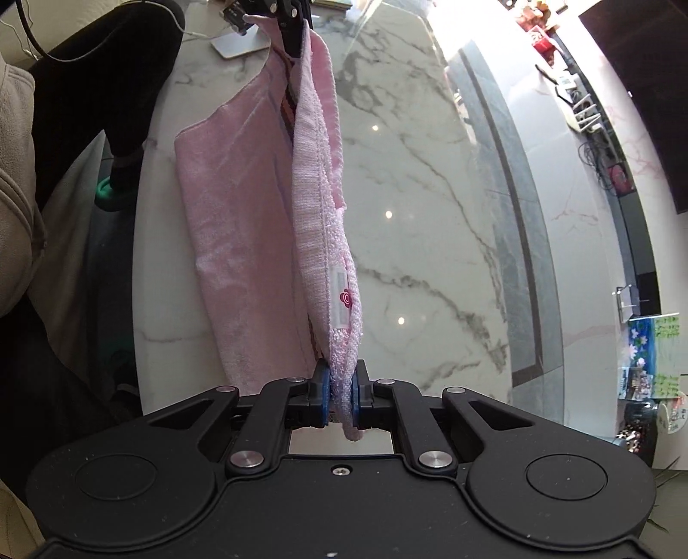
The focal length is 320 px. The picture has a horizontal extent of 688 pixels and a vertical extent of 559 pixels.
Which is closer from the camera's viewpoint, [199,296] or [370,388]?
[370,388]

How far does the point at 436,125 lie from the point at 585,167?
3.546 ft

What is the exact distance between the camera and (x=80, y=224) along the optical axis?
0.44m

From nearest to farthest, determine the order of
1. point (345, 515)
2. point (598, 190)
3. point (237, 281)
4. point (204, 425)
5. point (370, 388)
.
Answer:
point (345, 515)
point (204, 425)
point (370, 388)
point (237, 281)
point (598, 190)

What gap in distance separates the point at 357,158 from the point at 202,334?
0.33m

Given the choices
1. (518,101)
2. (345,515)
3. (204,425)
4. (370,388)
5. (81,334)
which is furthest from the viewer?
(518,101)

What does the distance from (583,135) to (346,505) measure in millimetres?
1811

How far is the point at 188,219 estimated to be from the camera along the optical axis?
12.76 inches

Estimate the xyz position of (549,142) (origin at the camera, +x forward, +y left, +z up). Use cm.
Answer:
(120.2, -99.4, 70.7)

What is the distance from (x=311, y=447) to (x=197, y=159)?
370mm

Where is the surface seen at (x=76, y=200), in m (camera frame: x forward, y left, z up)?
(0.426, 0.495, 0.163)

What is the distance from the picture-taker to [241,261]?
308 millimetres

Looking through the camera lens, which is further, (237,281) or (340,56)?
(340,56)

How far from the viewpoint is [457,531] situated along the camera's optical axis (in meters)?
0.04

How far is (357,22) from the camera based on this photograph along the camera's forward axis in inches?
20.69

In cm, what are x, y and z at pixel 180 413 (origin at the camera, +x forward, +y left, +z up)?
(7.2, 4.3, -3.3)

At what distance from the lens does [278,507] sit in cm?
4.4

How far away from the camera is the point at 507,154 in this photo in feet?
4.24

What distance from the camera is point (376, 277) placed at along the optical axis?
0.43 metres

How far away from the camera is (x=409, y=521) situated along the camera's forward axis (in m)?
0.04

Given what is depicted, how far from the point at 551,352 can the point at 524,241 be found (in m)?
0.51

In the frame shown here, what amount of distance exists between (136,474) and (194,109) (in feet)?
1.52

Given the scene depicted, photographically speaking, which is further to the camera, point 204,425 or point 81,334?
point 81,334
